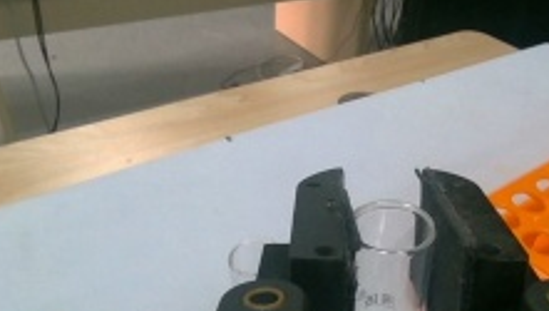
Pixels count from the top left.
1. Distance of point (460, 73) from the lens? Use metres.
0.508
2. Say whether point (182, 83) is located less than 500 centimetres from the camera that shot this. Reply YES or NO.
YES
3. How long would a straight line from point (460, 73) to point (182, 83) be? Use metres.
1.513
